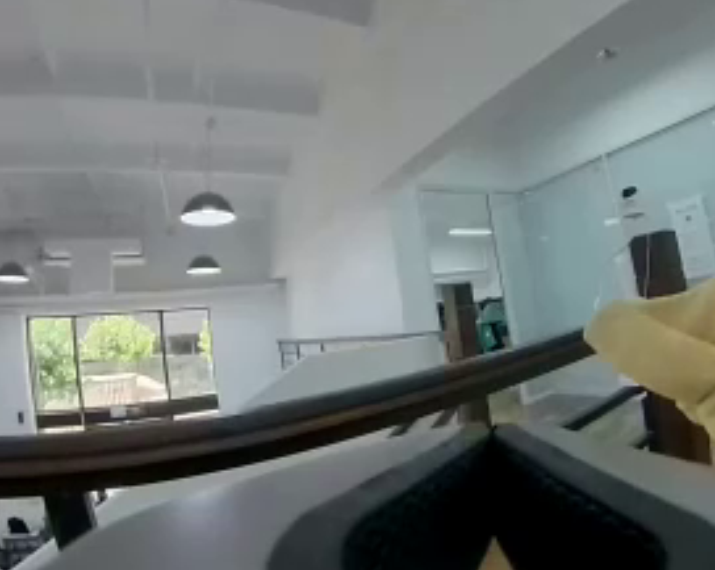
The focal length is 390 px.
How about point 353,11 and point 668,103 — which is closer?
point 668,103

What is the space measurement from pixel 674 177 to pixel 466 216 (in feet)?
7.154

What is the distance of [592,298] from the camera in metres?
3.418

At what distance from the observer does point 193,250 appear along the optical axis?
612.0 centimetres

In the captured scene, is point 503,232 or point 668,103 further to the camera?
point 503,232

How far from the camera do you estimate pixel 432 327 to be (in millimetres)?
3584

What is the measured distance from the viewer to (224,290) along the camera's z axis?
6302 mm

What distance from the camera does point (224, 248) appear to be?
624.4cm

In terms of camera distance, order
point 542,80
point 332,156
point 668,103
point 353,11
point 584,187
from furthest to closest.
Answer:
point 332,156
point 584,187
point 353,11
point 668,103
point 542,80

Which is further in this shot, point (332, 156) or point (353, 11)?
point (332, 156)

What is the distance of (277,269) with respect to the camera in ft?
20.842

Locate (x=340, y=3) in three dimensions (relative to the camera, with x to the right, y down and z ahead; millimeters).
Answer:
(-277, -2335, 2956)

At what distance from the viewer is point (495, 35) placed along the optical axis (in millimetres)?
1700

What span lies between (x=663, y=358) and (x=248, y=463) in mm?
588

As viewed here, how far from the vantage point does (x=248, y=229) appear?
635.2 cm

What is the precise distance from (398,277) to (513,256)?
147.9 centimetres

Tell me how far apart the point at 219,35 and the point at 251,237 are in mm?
3473

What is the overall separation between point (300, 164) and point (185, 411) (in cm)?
422.5

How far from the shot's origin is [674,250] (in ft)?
3.716

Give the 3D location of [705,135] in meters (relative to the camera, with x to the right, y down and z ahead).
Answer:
(2.680, -1.167, 2.176)

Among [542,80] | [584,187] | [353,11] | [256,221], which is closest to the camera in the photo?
[542,80]

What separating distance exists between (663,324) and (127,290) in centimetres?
676.0

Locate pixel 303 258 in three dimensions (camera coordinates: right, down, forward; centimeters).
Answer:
(-72.6, -34.6, 551.5)
